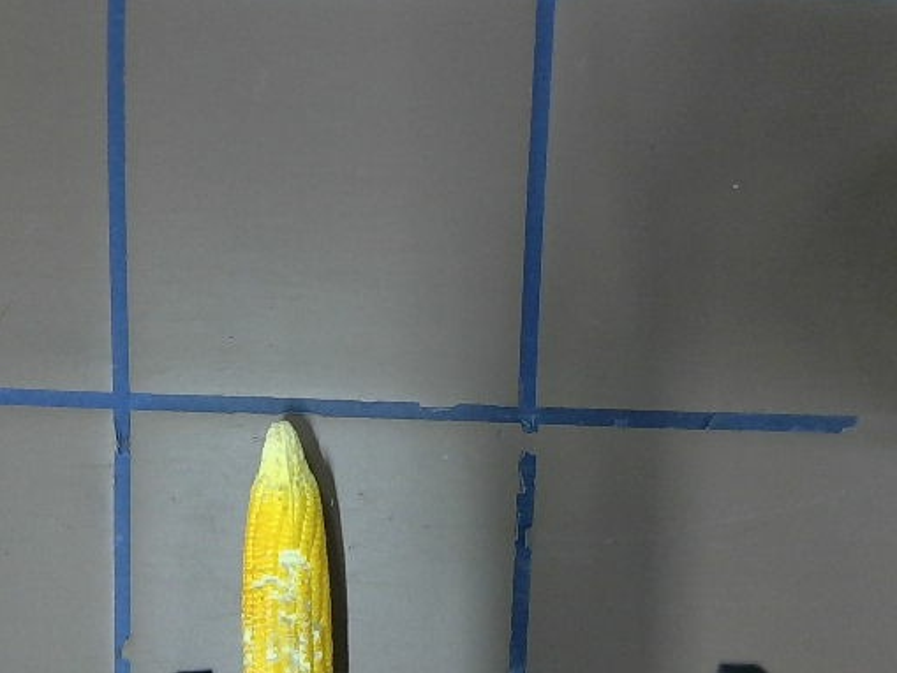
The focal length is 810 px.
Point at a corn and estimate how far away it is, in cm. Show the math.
Location: (288, 615)
Endpoints: (243, 589), (327, 587)
Apparent size = sqrt((327 - 243)^2 + (589 - 587)^2) = 84 px
Real size ≈ 4.8 cm
Depth = focal length * real size / apparent size = 810 * 4.8 / 84 = 46.3 cm
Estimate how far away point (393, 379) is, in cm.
47.4
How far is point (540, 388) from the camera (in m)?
0.47
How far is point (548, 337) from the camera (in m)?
0.47
